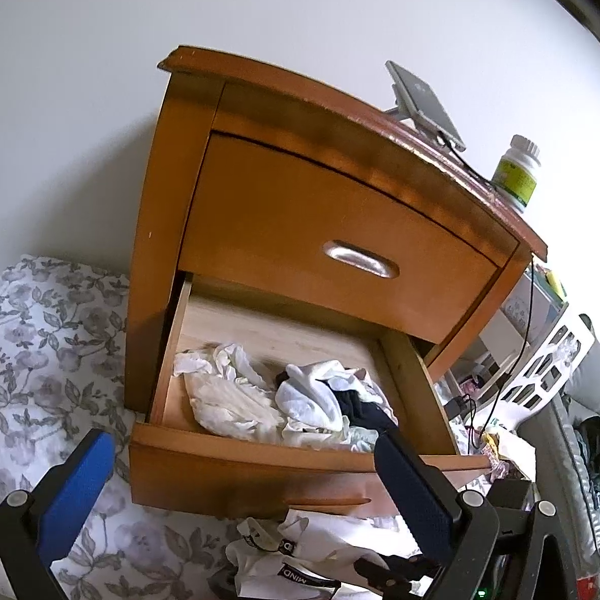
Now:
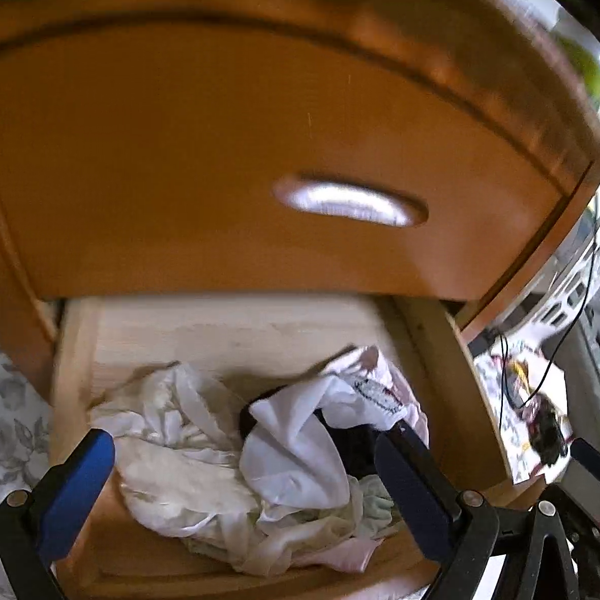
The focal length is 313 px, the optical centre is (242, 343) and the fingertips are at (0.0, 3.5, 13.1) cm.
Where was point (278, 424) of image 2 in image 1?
[302, 373]
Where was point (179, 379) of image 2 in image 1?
[238, 351]
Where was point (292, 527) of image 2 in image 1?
[306, 433]
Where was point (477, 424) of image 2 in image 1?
[435, 427]
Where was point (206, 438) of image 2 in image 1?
[253, 383]
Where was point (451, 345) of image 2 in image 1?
[419, 374]
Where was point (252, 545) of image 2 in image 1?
[278, 443]
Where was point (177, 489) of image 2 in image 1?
[233, 403]
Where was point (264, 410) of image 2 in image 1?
[293, 367]
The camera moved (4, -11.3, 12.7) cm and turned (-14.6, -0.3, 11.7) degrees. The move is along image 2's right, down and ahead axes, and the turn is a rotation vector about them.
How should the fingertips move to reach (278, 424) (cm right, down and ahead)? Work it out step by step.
Same point in image 1: (302, 373)
Lens distortion: small
Corrected for the turn = (302, 373) rotated by (14.6, 0.3, -11.7) degrees = (301, 280)
Shift in y = 280 - 424 = -144 px
Pixels from centre = 280 - 343 = -63 px
Depth = (focal length · move down - pixels from centre · move ahead) / shift = (313 · (-11.3) - (-63) · 12.7) / (-144) = (-3536.9 - (-800.1)) / (-144) = -2736.8 / (-144) = 19.0 cm
Right of the camera ≈ 2.3 cm
Down from the camera ≈ 5.1 cm
From the fingertips = (right, down, depth) - fingertips = (2.3, 5.1, 19.0) - (0.0, 3.5, 13.1) = (2.3, 1.6, 5.9) cm
If I closed now, would that point be between the fingertips? no
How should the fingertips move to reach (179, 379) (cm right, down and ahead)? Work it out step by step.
Same point in image 1: (238, 351)
Lens distortion: small
Corrected for the turn = (238, 351) rotated by (14.6, 0.3, -11.7) degrees = (233, 271)
Shift in y = 271 - 379 = -108 px
Pixels from centre = 271 - 343 = -72 px
Depth = (focal length · move down - pixels from centre · move ahead) / shift = (313 · (-11.3) - (-72) · 12.7) / (-108) = (-3536.9 - (-914.4)) / (-108) = -2622.5 / (-108) = 24.3 cm
Right of the camera = (x - centre x) · depth / focal length = (179 - 242) · 24.3 / 313 = -4.9 cm
Down from the camera = (y - centre y) · depth / focal length = (379 - 343) · 24.3 / 313 = 2.8 cm
From the fingertips = (right, down, depth) - fingertips = (-4.9, 2.8, 24.3) - (0.0, 3.5, 13.1) = (-4.9, -0.7, 11.2) cm
If I closed now, would that point be between the fingertips? no
